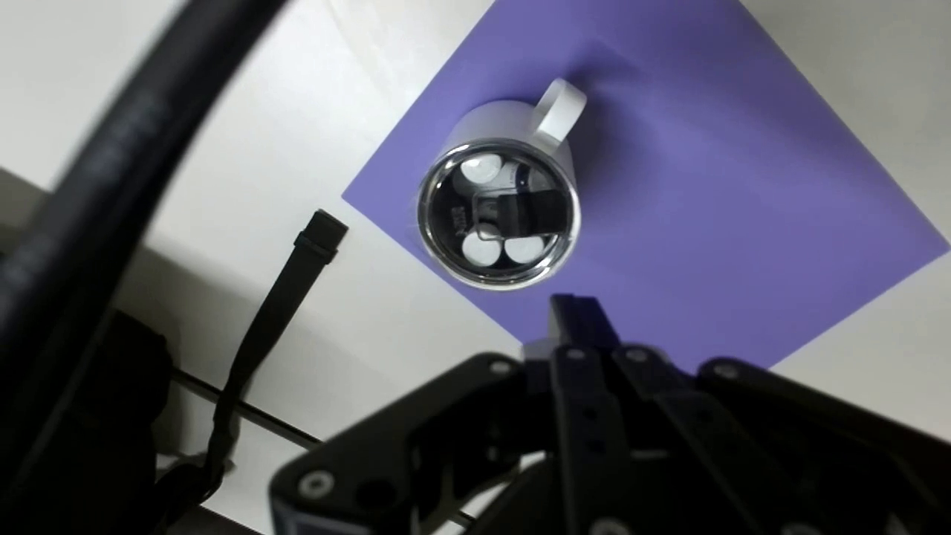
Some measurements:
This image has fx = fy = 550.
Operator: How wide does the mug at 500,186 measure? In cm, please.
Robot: 7.7 centimeters
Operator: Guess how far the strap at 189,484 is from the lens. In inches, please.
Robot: 20.8 inches
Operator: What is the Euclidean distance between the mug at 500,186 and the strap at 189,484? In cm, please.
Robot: 45.3 centimeters
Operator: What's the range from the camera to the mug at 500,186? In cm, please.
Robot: 29.0 centimeters
